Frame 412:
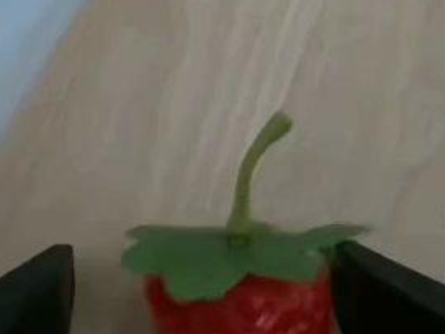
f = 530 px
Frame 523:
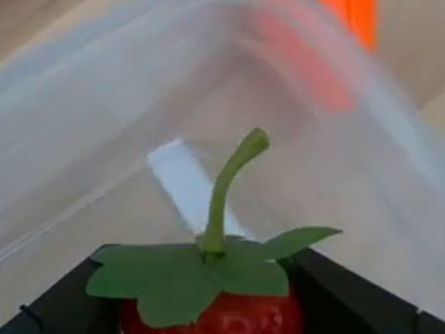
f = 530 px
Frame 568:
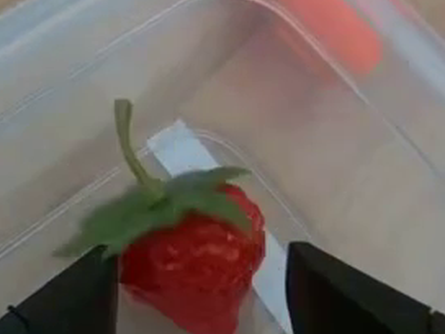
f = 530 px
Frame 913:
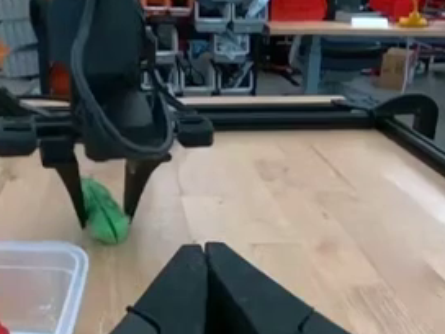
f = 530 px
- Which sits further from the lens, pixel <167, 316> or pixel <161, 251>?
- pixel <161, 251>
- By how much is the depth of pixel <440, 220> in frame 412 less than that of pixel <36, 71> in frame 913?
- 223.6 centimeters
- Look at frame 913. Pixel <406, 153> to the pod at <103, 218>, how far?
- 38.8 centimeters
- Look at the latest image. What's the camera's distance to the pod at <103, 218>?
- 43.8 centimeters
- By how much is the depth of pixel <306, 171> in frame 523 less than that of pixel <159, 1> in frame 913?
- 185.4 centimeters
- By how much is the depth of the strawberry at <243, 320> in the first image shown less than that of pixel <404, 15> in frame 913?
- 212.0 centimeters
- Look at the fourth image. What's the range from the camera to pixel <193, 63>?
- 209.8 centimeters
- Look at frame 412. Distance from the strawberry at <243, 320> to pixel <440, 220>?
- 5.3 centimeters
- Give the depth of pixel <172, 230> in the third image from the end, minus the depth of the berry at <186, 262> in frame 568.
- 3.9 centimeters
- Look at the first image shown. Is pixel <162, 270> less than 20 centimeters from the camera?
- yes
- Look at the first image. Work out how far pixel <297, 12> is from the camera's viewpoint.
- 12.4 centimeters
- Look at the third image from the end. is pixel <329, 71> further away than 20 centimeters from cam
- no
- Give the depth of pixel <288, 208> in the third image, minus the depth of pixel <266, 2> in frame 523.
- 2.3 centimeters
